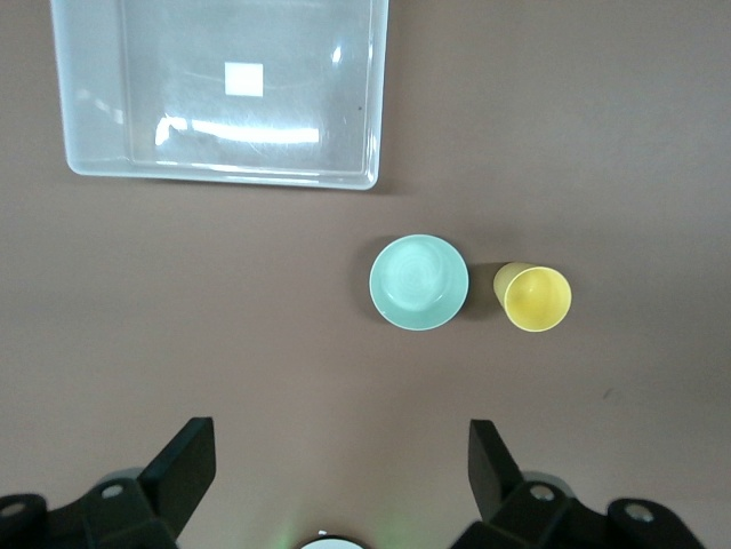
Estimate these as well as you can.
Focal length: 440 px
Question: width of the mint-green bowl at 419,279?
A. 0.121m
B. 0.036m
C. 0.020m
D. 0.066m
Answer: A.

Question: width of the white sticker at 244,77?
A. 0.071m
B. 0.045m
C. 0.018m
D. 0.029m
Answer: B.

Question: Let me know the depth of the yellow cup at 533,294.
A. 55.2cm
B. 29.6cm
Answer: A.

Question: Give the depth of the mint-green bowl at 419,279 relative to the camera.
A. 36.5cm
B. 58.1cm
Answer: B.

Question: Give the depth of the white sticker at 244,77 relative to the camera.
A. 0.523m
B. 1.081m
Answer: A.

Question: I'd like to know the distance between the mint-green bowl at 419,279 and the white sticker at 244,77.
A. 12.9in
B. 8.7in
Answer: A.

